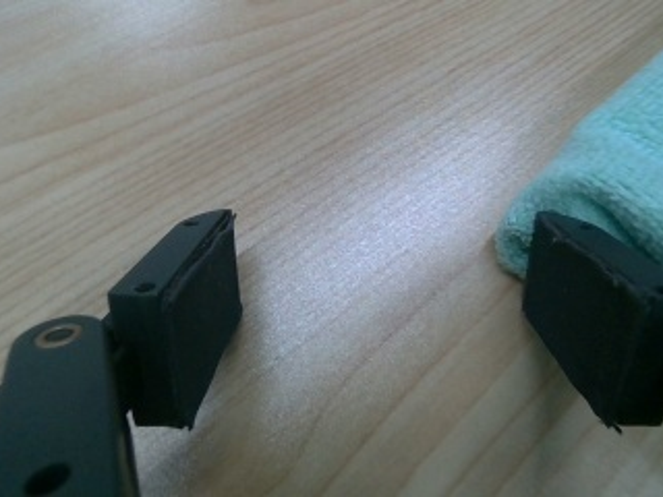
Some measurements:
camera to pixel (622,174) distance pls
8.0 centimeters
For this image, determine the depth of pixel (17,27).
13.7 centimeters
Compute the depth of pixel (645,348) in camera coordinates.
6.2 centimeters
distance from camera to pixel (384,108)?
12.4 centimeters
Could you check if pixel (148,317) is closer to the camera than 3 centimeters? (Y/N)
N
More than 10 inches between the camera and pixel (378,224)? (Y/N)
N
